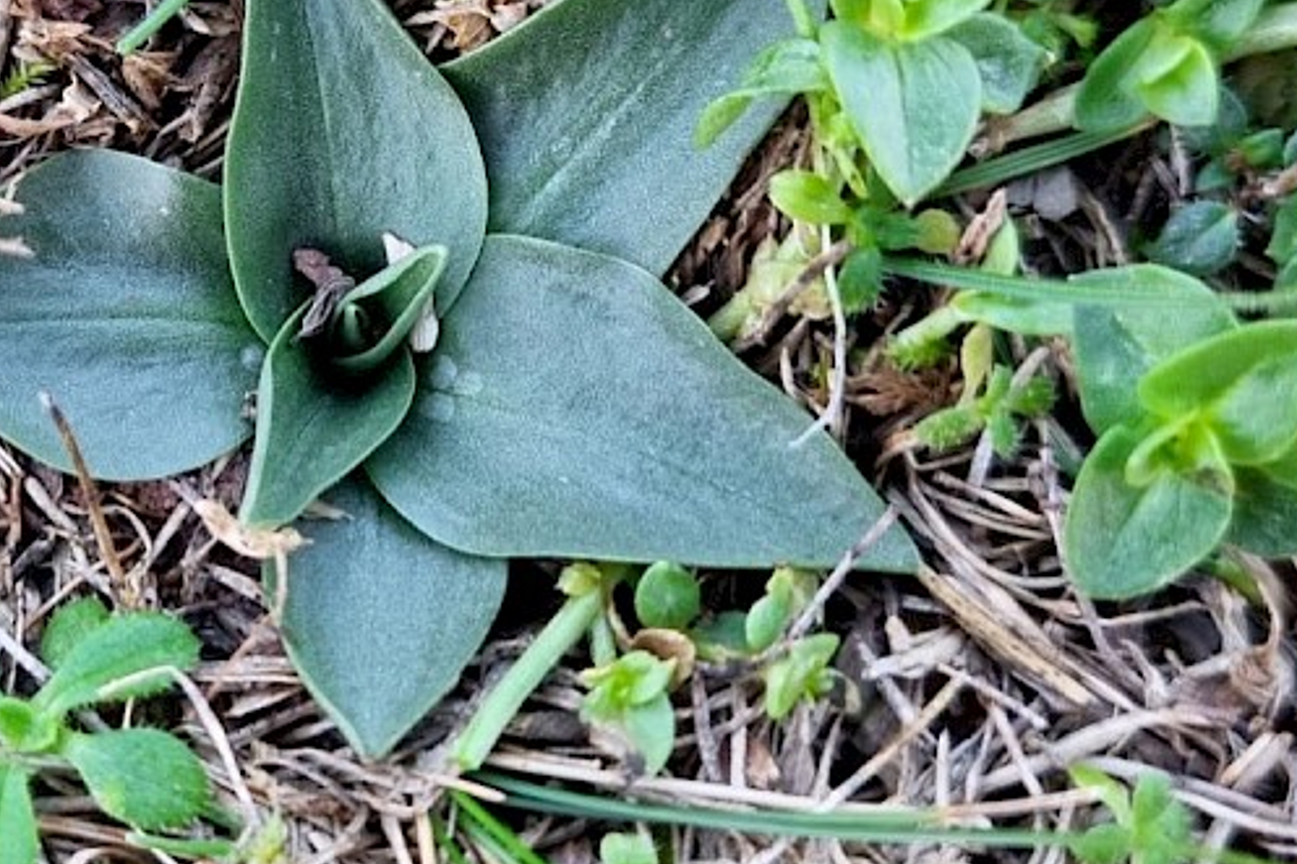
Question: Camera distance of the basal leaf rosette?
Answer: 4.8 in

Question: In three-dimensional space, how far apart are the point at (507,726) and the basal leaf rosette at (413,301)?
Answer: 0.9 in

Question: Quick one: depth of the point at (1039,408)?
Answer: 4.5 in

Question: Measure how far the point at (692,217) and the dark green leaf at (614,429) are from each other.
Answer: 0.5 in

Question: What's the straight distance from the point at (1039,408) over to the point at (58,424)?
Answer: 2.1 in

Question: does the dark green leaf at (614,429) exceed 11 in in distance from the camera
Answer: no

